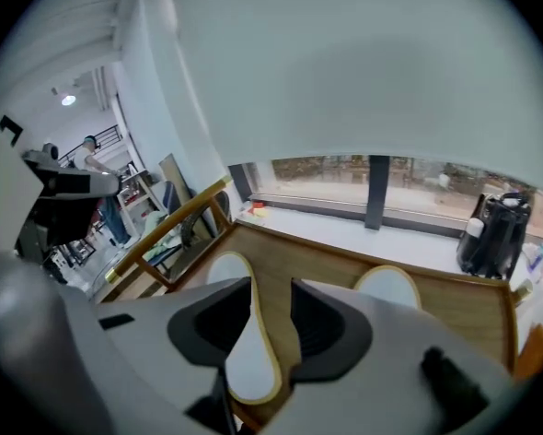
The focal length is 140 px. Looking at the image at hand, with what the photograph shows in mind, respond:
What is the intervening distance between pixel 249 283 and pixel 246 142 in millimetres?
730

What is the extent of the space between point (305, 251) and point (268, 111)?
1.847 feet

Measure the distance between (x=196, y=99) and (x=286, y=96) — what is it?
0.65 metres

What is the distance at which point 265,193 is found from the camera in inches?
45.03

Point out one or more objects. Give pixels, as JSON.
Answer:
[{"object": "slanted slipper", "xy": [248, 353]}]

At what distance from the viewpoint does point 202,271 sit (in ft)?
1.05

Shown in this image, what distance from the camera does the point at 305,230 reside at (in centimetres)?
73.2

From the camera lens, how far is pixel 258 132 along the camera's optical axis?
587 millimetres

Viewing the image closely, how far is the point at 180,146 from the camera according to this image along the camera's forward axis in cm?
71.6

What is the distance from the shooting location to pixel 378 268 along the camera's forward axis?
18.3 cm

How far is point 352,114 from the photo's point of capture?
1.116 feet

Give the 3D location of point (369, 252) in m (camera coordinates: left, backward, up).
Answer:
(-0.412, -0.510, -0.153)

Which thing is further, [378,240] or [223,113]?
[223,113]

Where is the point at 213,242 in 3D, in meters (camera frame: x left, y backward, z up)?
(0.164, -0.373, -0.072)

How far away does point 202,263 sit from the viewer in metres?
0.34

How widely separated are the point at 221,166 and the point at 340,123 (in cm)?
80.6

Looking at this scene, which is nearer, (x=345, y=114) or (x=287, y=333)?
(x=287, y=333)

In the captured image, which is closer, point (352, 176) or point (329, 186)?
point (352, 176)
